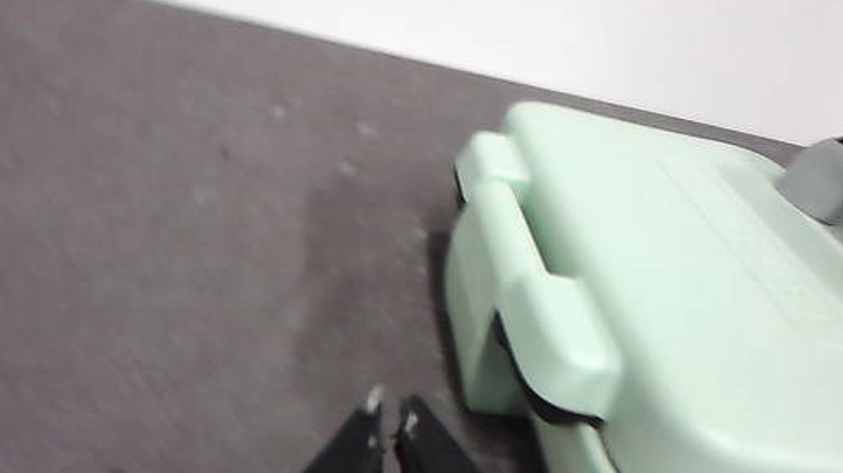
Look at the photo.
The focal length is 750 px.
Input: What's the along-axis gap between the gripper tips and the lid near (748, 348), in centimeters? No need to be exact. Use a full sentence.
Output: The gripper's remaining advance to be level with the lid near (748, 348) is 11 cm.
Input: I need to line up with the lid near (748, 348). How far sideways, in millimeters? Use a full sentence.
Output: The lateral offset of the lid near (748, 348) from the gripper fingertips is 114 mm right.
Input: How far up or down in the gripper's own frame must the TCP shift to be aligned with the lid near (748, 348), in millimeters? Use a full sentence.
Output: The up/down offset of the lid near (748, 348) from the tool axis, in the tool frame, is 46 mm down.
